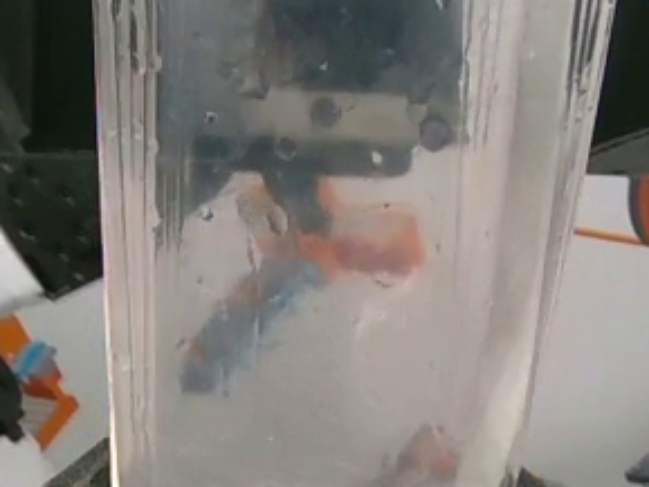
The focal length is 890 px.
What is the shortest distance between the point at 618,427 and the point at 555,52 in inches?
29.88

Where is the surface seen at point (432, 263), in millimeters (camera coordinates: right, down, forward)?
(12, 2, 99)

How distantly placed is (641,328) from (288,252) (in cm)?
71.3

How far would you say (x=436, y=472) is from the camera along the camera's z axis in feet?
0.349

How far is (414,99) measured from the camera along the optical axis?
0.308 ft

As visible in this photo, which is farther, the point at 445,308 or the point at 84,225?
the point at 84,225

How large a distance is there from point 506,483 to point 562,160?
4.1cm

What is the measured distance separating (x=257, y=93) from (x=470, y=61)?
0.87 inches

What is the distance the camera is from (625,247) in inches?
28.54

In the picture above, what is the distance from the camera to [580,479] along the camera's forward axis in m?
0.811

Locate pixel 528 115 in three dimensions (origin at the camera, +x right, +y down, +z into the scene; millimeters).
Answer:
(22, -13, 97)

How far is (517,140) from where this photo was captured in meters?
0.097

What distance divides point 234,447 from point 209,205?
3.0 centimetres

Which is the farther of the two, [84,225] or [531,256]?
[84,225]

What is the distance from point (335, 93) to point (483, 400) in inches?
1.59

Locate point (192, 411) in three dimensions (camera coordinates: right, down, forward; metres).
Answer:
(-0.016, 0.020, 0.104)

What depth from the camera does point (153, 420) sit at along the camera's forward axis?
0.106 meters

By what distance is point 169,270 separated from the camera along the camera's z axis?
0.100 metres

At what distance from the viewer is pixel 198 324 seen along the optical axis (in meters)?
0.101

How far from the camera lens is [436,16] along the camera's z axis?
0.301 feet

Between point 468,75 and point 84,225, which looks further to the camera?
point 84,225
